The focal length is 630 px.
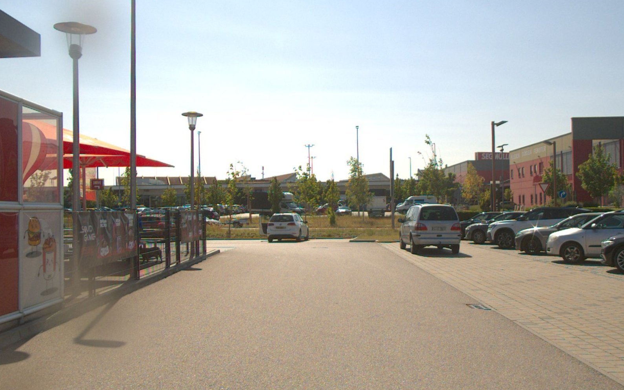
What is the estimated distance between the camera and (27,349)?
6536 mm

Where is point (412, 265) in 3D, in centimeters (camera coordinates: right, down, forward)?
(287, 190, 1796)

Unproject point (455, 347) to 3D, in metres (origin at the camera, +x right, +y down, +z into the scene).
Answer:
(1.63, 1.65, 7.14)

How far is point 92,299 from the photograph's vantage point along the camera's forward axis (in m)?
9.40

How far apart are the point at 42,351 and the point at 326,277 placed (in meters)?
8.20

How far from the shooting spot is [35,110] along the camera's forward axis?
7.86 m

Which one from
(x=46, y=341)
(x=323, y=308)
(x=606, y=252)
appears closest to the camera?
(x=46, y=341)

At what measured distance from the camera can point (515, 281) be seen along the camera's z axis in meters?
13.6

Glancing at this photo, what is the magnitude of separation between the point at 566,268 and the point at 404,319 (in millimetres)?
9593

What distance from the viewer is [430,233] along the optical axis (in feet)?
73.5

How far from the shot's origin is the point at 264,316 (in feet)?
28.7

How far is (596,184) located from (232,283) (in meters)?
65.1

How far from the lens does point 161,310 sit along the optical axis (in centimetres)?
911

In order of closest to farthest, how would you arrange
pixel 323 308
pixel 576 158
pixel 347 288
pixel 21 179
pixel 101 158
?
1. pixel 21 179
2. pixel 323 308
3. pixel 347 288
4. pixel 101 158
5. pixel 576 158

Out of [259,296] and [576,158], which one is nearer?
[259,296]

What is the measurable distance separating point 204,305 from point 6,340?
3.44 meters

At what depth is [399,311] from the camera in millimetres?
9521

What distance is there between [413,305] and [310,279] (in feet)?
12.5

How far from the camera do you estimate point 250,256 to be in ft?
64.4

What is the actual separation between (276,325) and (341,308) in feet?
5.59

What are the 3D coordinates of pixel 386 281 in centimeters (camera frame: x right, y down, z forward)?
(161, 176, 1357)

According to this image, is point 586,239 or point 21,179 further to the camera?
point 586,239

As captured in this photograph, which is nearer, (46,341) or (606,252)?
(46,341)
